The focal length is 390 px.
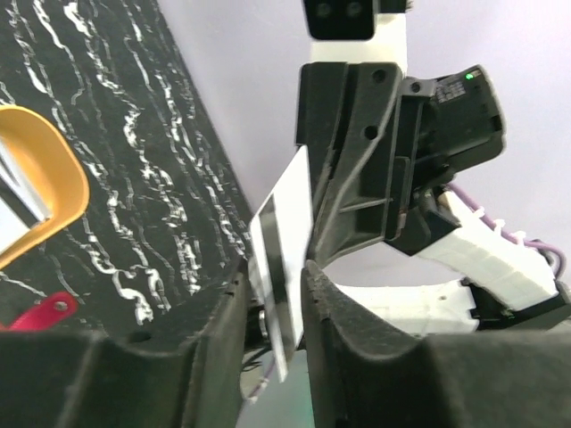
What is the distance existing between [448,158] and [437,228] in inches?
3.04

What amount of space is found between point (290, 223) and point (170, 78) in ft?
1.837

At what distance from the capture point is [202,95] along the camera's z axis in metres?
0.721

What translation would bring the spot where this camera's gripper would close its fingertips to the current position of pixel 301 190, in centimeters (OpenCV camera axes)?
(1.2, -2.9, 1.8)

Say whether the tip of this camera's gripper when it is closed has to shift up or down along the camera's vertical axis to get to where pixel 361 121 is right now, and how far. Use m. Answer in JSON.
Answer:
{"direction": "up", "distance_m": 0.068}

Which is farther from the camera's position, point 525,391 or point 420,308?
point 420,308

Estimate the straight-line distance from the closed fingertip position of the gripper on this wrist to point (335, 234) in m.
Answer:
0.052

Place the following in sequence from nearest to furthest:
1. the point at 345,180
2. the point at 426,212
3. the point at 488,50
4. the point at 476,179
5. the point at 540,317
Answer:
1. the point at 345,180
2. the point at 426,212
3. the point at 540,317
4. the point at 488,50
5. the point at 476,179

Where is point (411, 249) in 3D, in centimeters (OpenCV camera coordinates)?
(11.4, 3.2, 35.0)

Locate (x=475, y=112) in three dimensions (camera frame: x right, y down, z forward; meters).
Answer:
(0.134, -0.071, 0.274)

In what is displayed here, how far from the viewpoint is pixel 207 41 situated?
0.705 meters

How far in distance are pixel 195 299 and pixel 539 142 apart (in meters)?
0.710

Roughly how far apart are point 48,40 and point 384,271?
0.679 meters

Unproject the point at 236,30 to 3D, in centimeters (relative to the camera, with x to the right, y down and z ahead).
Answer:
(-8.7, -32.7, 68.6)

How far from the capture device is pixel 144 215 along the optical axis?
1.544 ft

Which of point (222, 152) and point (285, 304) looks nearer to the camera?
point (285, 304)

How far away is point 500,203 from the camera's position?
0.690 m

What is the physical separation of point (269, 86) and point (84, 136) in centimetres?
38.0

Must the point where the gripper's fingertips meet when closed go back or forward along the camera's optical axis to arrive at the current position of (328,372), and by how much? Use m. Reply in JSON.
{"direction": "back", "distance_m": 0.081}

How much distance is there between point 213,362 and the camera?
2.88 inches

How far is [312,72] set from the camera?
221mm

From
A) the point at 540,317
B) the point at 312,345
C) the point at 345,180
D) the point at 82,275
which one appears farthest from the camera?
the point at 540,317

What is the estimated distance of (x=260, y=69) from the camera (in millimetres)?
702

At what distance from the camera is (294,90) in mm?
702

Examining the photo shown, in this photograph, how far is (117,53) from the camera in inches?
20.24

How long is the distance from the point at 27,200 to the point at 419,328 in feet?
1.458

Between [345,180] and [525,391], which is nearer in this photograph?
[525,391]
